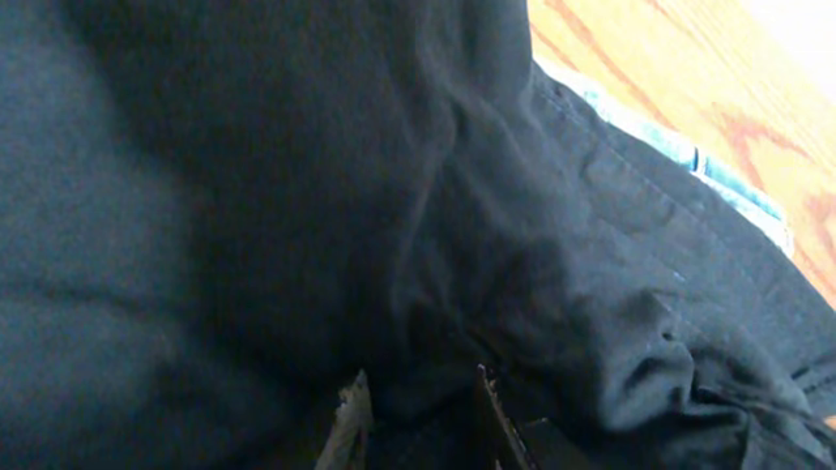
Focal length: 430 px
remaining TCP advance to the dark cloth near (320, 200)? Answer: approx. 32 mm
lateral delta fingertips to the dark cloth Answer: left by 25 mm
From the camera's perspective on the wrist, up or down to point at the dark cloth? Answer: up
